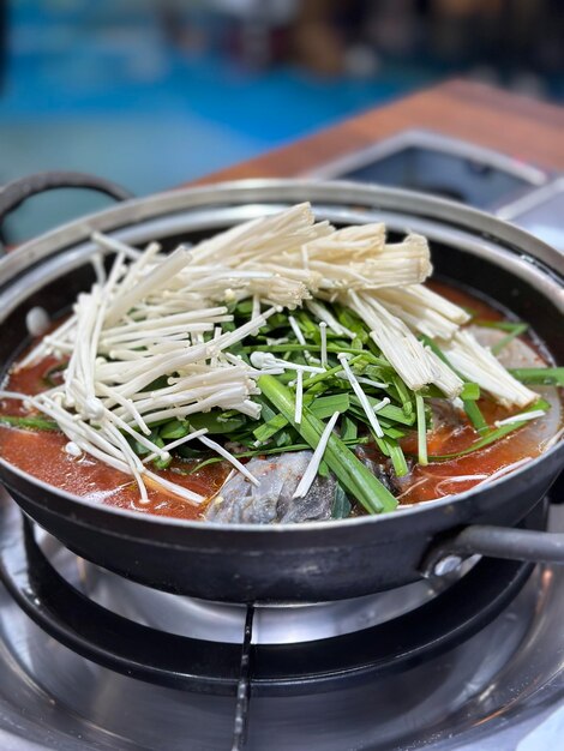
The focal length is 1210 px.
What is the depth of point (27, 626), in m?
0.596
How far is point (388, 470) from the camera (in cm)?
56.4
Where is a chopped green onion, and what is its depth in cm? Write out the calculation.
Location: (333, 451)
Edge pixels: (261, 377), (389, 510)
Size in the image = √((389 - 261)² + (510 - 377)²) = 185 px
Physical size ≈ 8.3 cm
Depth = focal length · physical size / size in the image = 1210 · 8.3 / 185 = 54.3 cm
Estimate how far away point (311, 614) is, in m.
0.582
